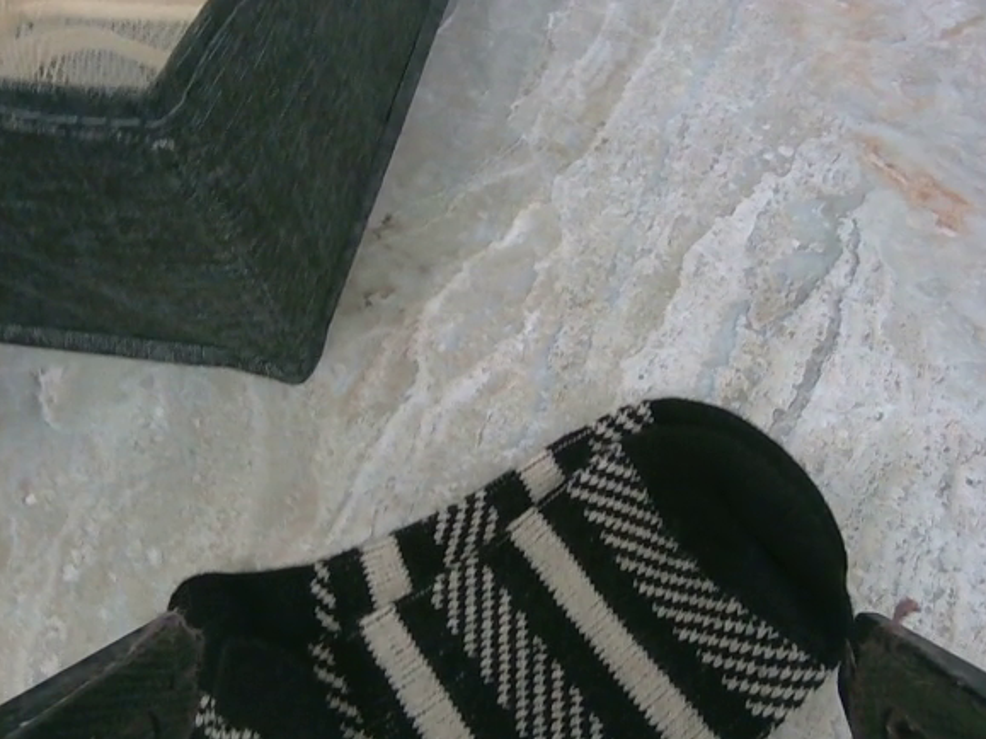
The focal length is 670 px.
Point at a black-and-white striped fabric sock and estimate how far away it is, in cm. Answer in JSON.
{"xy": [583, 654], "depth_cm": 16.6}
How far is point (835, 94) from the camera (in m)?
0.279
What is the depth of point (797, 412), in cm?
20.7
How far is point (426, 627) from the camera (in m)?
0.171
